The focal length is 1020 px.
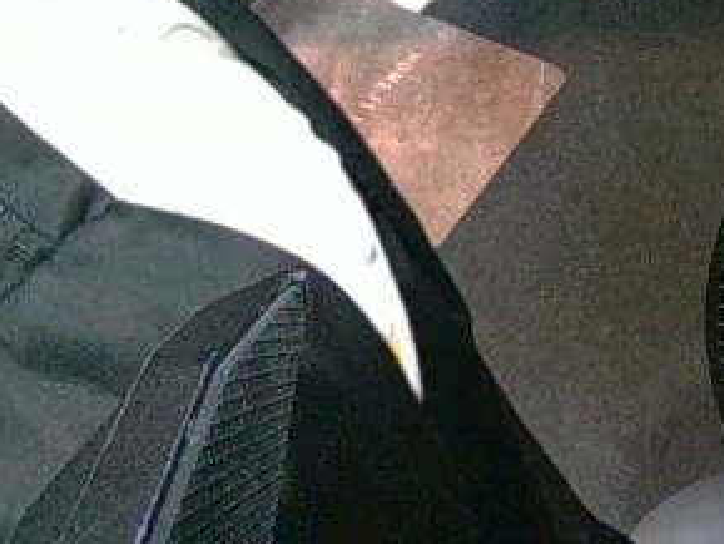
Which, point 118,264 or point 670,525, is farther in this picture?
point 670,525

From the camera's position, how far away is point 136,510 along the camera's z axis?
0.079m

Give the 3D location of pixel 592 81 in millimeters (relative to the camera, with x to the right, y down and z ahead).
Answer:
(259, -214, 1112)

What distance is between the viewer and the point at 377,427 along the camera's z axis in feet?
0.838

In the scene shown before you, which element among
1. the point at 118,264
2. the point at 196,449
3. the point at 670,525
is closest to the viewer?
the point at 196,449

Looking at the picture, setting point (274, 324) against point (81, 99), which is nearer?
point (274, 324)

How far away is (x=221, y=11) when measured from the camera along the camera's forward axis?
306mm

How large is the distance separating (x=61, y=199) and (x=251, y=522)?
0.166 metres

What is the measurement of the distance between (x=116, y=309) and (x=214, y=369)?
0.140m

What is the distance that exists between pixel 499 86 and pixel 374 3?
188 mm

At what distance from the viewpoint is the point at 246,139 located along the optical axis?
0.280 m

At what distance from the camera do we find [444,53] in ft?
3.735

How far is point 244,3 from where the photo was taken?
312 millimetres

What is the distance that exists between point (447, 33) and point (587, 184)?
26.6 centimetres

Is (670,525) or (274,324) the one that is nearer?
(274,324)

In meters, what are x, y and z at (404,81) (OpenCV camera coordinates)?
(0.046, -0.210, 1.111)

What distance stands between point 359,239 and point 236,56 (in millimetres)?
65

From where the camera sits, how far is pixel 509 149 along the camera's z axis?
105.7 cm

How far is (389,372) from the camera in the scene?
259 mm

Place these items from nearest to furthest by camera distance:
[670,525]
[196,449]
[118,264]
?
[196,449]
[118,264]
[670,525]

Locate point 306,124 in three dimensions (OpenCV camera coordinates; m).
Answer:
(-0.016, -0.044, 0.301)

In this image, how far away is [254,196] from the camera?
10.47 inches

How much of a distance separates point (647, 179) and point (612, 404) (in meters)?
0.263
